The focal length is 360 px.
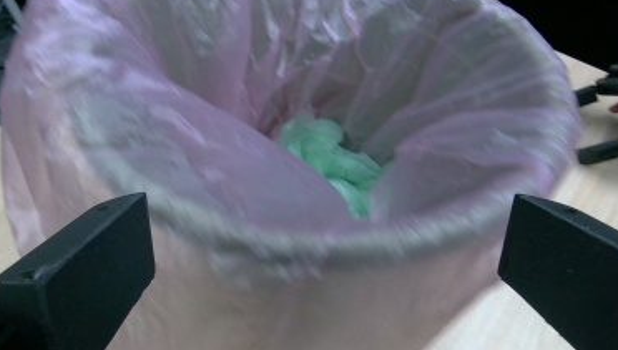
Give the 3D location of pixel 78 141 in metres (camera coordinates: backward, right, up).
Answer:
(-0.128, -0.084, 0.012)

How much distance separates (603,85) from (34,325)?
55.0cm

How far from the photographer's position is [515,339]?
0.946 feet

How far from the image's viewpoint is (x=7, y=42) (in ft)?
5.055

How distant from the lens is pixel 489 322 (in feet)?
0.969

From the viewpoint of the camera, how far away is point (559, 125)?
19.8cm

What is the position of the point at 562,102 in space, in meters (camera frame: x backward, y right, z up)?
(-0.208, 0.143, 0.041)

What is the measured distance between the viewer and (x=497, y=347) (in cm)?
28.4

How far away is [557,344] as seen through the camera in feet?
0.946

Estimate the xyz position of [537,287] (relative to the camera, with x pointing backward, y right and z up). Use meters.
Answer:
(-0.082, 0.051, -0.025)

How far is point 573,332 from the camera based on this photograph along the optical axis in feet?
0.241

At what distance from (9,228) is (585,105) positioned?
0.639 meters

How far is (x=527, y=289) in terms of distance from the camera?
0.276ft

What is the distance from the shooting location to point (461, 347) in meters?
0.282
